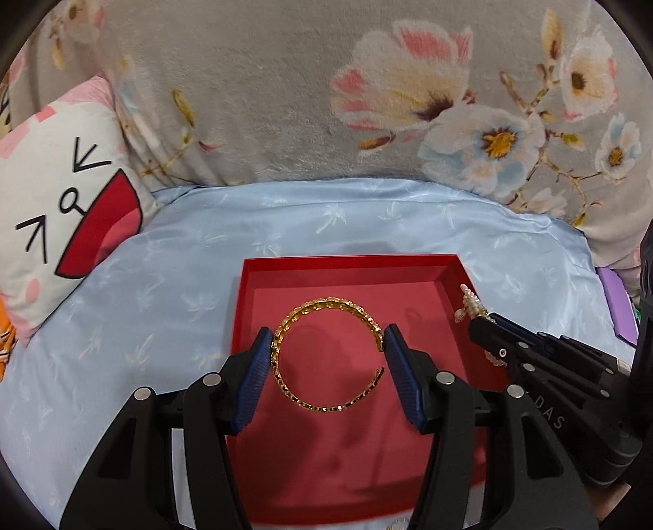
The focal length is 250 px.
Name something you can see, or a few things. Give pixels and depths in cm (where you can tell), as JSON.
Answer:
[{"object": "gold bangle", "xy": [327, 355]}, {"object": "red box", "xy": [347, 263], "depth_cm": 26.5}]

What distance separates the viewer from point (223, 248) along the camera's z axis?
0.31 m

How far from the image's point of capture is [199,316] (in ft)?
0.83

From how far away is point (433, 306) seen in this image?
10.90 inches

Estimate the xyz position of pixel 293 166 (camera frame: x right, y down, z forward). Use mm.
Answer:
(-54, -158, 382)

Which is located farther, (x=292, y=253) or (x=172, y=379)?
(x=292, y=253)

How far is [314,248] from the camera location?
1.047 ft

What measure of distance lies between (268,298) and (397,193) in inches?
9.68

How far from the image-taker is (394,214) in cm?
34.0

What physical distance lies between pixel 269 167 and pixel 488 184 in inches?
15.06

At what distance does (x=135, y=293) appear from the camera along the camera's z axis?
10.12 inches

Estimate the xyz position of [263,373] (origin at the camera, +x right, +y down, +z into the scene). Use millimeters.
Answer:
(-28, 47, 100)

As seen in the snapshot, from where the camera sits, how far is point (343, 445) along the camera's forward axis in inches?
6.91

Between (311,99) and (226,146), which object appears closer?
(311,99)

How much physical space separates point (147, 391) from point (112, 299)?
0.29 meters

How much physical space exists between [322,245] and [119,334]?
286 mm

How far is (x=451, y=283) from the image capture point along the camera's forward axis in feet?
0.91

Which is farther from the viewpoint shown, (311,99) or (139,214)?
(139,214)
